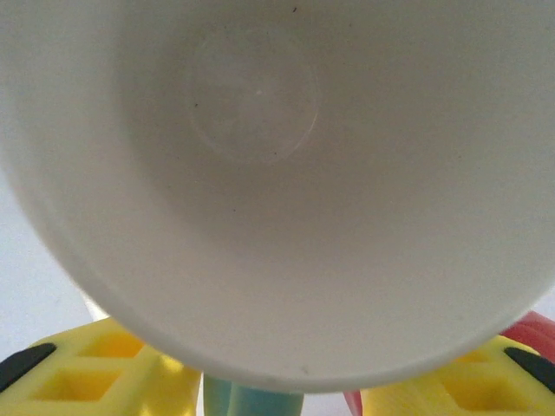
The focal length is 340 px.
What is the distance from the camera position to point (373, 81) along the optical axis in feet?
0.322

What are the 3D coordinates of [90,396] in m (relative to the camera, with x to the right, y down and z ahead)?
(-0.033, 0.034, 0.060)

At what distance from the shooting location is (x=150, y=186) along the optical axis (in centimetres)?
6.8

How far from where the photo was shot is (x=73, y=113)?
0.051 metres

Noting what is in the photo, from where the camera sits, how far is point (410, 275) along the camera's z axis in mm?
61

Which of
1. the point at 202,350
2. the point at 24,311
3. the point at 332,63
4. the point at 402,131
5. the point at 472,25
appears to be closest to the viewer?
the point at 202,350

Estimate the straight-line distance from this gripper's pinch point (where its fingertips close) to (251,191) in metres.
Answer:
0.038

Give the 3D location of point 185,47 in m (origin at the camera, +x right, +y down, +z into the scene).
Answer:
(-0.030, -0.052, 0.110)

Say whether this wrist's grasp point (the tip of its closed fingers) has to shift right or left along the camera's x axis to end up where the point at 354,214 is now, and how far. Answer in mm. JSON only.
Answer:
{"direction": "right", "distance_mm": 18}

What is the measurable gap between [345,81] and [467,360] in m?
0.085

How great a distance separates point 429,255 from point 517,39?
0.134 feet

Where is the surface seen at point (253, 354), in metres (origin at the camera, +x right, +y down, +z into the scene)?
(-0.003, 0.020, 0.045)

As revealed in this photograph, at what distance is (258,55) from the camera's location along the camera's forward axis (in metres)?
0.125

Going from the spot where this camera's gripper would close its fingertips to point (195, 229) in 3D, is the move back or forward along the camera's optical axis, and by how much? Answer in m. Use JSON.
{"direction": "back", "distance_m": 0.026}

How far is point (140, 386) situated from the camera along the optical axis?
0.177ft

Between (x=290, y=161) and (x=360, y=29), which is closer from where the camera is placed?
(x=360, y=29)

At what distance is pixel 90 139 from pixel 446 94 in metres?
0.072

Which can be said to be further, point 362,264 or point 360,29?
point 360,29

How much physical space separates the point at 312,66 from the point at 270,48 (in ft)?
0.055

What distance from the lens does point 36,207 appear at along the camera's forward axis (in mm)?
38

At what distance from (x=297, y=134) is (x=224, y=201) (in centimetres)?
5.4

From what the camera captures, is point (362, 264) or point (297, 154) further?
point (297, 154)

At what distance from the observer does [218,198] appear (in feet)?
0.305

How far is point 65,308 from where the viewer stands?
140 mm

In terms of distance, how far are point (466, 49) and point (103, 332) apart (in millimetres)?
95

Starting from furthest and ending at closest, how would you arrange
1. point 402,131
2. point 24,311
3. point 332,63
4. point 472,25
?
1. point 24,311
2. point 332,63
3. point 402,131
4. point 472,25

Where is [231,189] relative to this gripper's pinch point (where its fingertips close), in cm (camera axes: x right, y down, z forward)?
(-1.5, -3.5, 1.0)
